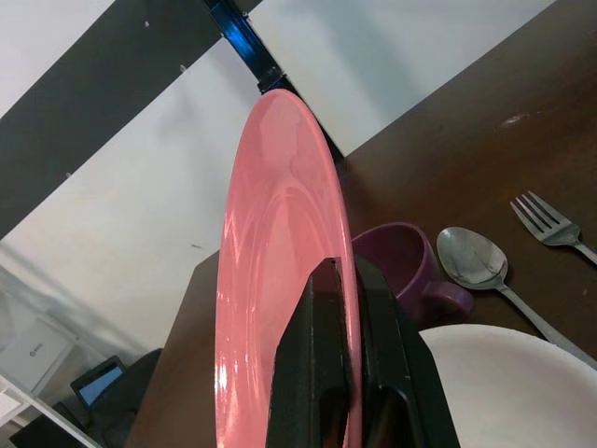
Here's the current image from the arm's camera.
in the picture how much farther away the fork @ (550, 225) is than pixel (224, 360)
a. 43 millimeters
b. 24 millimeters
c. 8 millimeters
d. 14 millimeters
a.
How far is the spoon @ (476, 266) from me, looking through this camera?
a. 264 millimeters
b. 878 millimeters
c. 481 millimeters
a.
If I'm looking through this camera, how far away is pixel (257, 217)?
a. 206 millimeters
b. 425 millimeters
c. 49 millimeters
d. 100 millimeters
a.
